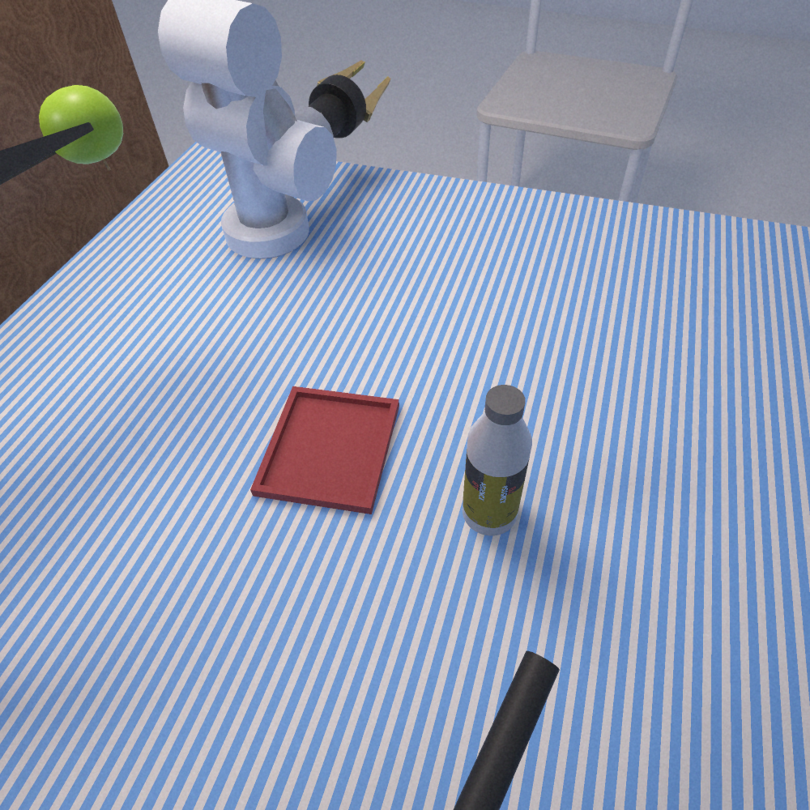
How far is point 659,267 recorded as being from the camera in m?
0.829

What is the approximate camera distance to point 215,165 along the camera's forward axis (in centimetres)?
103.8

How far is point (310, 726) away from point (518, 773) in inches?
6.32

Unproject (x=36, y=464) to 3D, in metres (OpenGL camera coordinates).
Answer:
(-0.387, -0.063, -0.653)

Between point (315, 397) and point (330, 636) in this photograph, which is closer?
point (330, 636)

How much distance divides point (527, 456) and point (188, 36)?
576mm

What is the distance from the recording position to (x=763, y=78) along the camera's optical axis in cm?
265.2

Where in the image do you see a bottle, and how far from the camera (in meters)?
(496, 462), 0.494 meters

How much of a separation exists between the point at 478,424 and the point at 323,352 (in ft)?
0.994

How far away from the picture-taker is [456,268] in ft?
2.760

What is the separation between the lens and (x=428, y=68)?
282.4 cm

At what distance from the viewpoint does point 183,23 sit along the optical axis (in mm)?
671

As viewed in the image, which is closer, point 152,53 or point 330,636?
point 330,636

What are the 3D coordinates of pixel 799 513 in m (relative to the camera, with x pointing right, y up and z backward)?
(0.374, -0.102, -0.588)

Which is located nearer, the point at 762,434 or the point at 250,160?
the point at 762,434

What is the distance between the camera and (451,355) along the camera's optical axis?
735mm

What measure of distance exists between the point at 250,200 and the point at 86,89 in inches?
12.04

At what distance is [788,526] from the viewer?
57.9 cm
